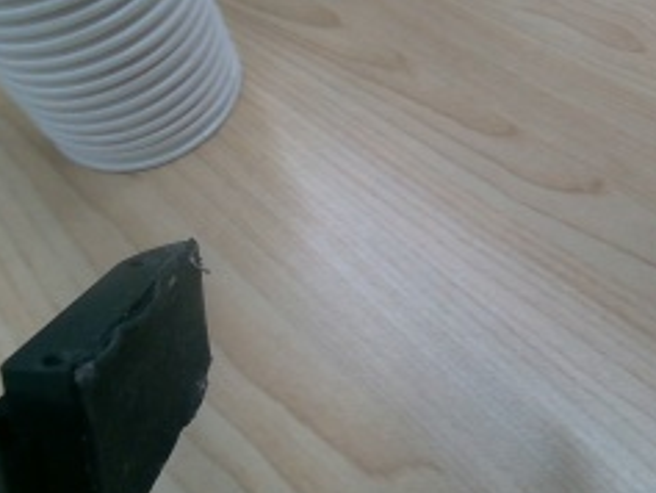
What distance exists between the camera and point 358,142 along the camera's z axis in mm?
201

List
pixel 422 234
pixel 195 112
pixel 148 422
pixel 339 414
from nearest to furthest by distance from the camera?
1. pixel 148 422
2. pixel 339 414
3. pixel 422 234
4. pixel 195 112

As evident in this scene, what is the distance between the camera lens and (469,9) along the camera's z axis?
0.221m

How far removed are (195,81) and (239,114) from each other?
23 millimetres

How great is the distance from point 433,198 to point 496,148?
28mm

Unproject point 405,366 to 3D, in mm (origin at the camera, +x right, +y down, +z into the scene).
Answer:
(21, 33, 162)

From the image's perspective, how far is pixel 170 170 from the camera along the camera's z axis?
0.210m

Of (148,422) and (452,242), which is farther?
(452,242)

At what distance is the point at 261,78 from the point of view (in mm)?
223

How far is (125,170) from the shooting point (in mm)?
211

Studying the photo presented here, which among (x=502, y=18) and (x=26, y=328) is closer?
(x=26, y=328)

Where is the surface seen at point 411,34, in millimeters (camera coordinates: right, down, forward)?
(31, -79, 220)

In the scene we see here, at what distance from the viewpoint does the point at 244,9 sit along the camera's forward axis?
244 millimetres

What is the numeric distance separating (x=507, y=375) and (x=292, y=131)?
0.356 feet

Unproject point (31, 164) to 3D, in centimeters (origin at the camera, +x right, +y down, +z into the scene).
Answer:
(-10.4, -2.9, 22.4)

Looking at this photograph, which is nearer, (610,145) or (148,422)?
(148,422)

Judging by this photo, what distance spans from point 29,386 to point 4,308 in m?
0.146

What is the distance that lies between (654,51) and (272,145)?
136 millimetres

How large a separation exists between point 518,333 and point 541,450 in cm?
3.1

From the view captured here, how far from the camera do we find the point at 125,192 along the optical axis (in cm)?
20.9

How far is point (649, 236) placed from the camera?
0.541 feet

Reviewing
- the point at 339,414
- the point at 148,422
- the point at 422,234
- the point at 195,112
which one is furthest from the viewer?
the point at 195,112

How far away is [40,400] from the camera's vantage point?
67 mm
